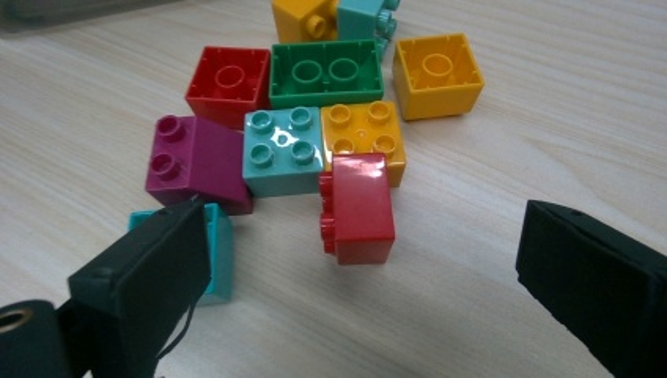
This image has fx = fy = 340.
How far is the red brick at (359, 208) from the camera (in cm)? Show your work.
Real size ≈ 2.4 cm
Edges: (324, 210), (391, 208)
Size in pixels = sqrt((391 - 324)^2 + (210 - 208)^2) = 67 px
Depth = focal length * real size / size in pixels = 340 * 2.4 / 67 = 12.2 cm
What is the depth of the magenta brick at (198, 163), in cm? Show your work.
Real size ≈ 3.2 cm
Edges: (152, 157), (240, 169)
Size in pixels = sqrt((240 - 152)^2 + (169 - 157)^2) = 89 px
Depth = focal length * real size / size in pixels = 340 * 3.2 / 89 = 12.2 cm
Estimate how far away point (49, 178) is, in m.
0.157
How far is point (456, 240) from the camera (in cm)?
13.8
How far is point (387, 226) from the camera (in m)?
0.108
